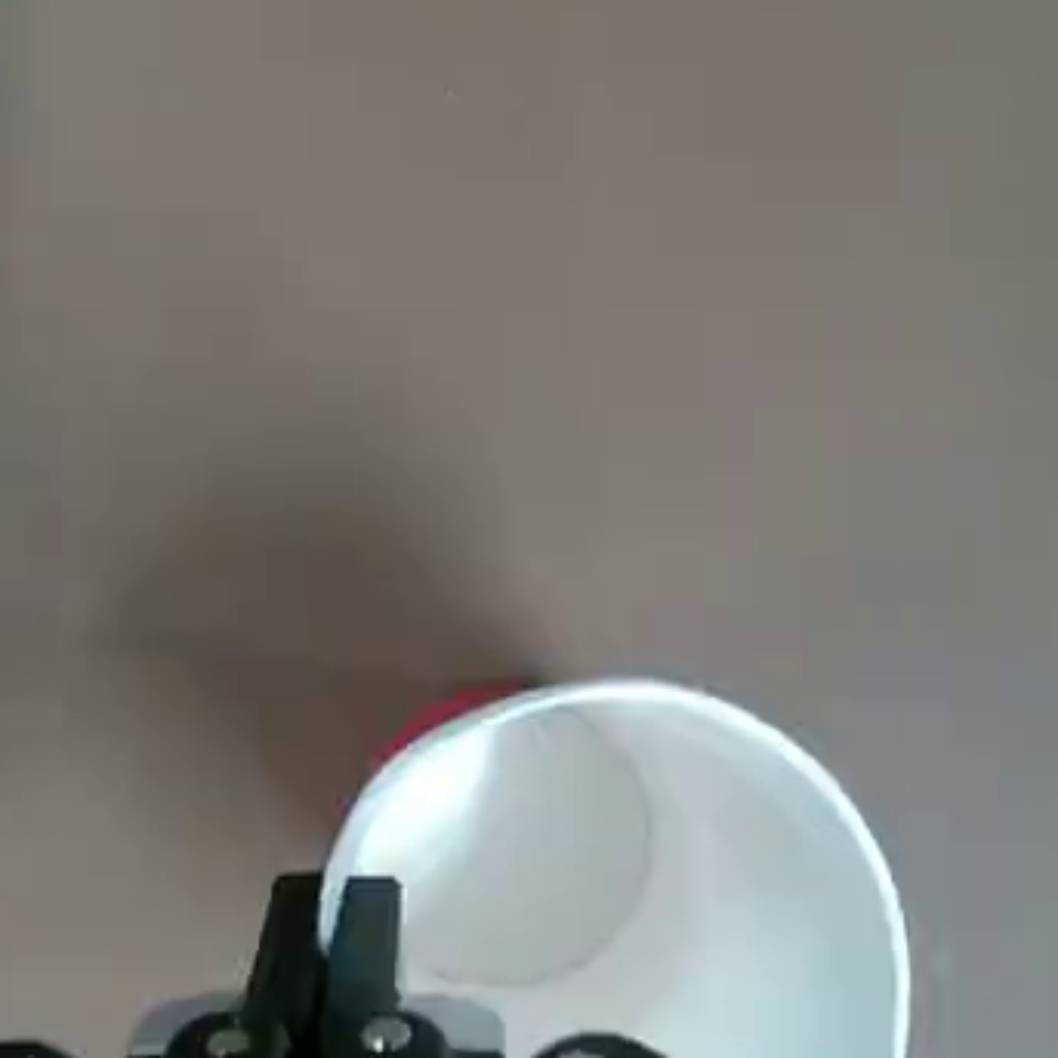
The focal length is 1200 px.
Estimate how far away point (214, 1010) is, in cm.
11.6
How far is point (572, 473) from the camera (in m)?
0.224
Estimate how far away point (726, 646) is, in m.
0.226
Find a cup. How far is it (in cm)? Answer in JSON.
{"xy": [624, 859], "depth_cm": 19.4}
